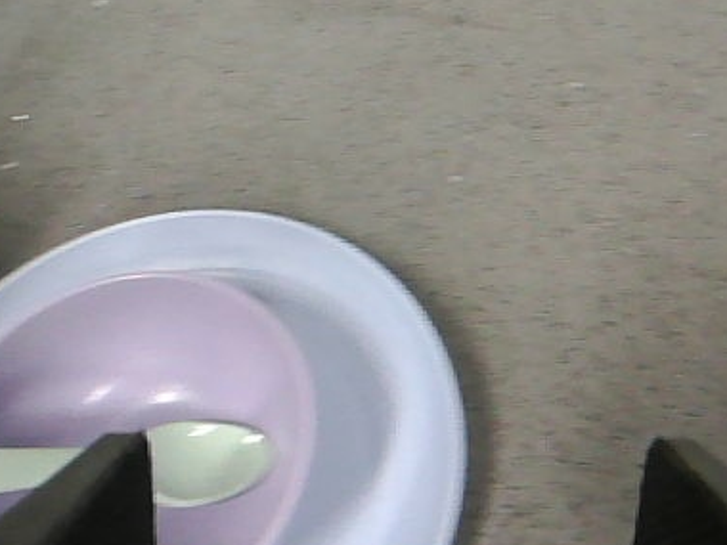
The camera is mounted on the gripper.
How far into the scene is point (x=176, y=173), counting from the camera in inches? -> 19 in
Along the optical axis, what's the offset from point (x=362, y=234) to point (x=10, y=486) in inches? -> -4 in
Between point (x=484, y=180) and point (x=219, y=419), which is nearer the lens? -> point (x=219, y=419)
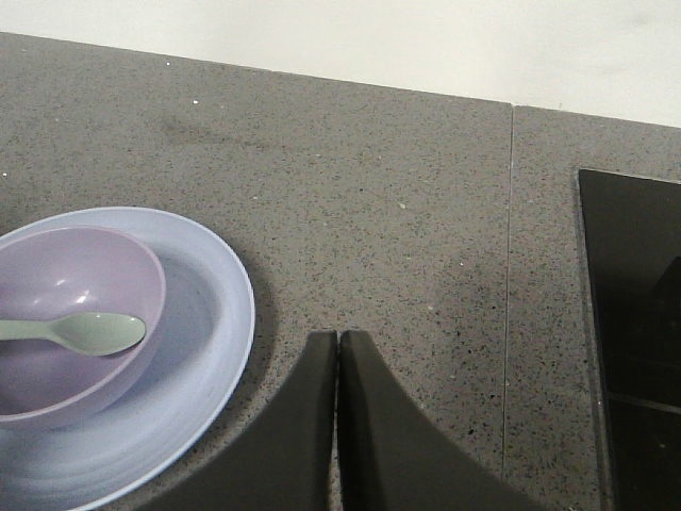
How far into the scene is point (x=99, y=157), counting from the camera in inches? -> 20 in
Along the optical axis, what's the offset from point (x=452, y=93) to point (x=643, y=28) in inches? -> -4 in
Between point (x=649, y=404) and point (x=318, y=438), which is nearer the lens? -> point (x=318, y=438)
